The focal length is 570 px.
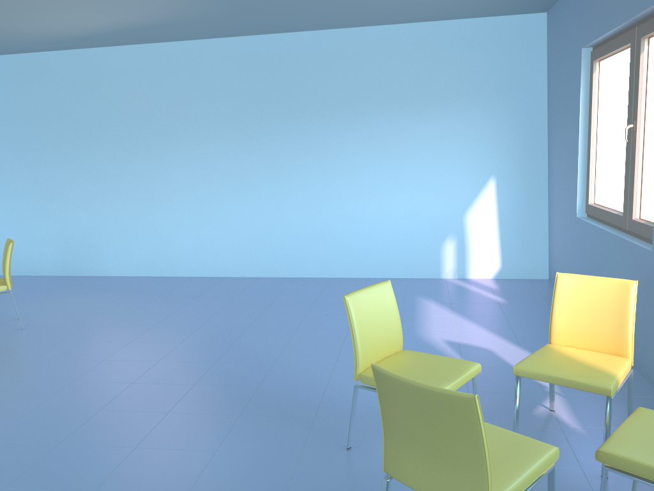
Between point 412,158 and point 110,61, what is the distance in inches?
133

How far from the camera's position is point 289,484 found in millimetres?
2273

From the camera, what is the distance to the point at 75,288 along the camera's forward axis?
19.4ft

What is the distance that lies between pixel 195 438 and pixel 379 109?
12.8ft

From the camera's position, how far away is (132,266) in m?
6.37

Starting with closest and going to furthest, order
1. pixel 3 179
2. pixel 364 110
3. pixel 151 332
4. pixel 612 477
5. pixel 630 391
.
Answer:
pixel 612 477 < pixel 630 391 < pixel 151 332 < pixel 364 110 < pixel 3 179

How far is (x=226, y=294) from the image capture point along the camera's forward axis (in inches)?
212

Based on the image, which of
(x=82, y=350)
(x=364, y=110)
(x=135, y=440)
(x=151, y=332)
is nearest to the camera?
(x=135, y=440)

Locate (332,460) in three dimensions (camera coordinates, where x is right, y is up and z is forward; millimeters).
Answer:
(23, -923, 2433)

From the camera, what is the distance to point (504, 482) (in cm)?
159

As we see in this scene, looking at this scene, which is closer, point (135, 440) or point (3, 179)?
point (135, 440)

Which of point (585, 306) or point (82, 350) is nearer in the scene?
point (585, 306)

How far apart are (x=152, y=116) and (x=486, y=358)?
4.33m

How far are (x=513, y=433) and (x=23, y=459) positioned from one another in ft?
6.97

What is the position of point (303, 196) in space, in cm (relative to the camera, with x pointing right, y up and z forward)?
(-25, 50, 581)

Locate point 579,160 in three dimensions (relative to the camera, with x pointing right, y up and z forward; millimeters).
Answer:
(1943, 656, 4357)

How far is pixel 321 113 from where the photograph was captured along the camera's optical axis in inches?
226

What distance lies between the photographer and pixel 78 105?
6170 mm

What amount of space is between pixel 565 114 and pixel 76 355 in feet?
13.8

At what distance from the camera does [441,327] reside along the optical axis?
13.6 ft

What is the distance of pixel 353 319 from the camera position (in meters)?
2.40

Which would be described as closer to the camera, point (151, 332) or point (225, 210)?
point (151, 332)

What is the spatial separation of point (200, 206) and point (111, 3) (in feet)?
7.38
